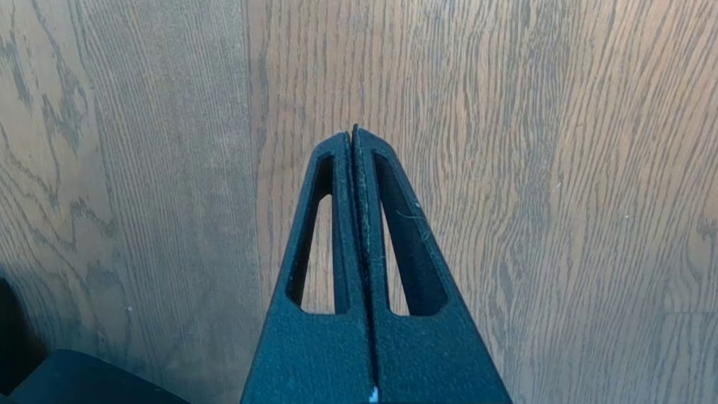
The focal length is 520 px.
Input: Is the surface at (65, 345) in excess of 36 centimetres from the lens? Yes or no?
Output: yes
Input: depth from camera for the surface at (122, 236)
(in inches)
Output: 18.2 inches.
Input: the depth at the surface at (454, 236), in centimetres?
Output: Estimated at 48.1 centimetres.
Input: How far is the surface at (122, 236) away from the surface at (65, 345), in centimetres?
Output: About 15.0 centimetres apart.
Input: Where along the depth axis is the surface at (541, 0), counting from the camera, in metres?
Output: Maybe 0.399 metres.
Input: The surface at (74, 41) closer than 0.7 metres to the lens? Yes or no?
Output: yes
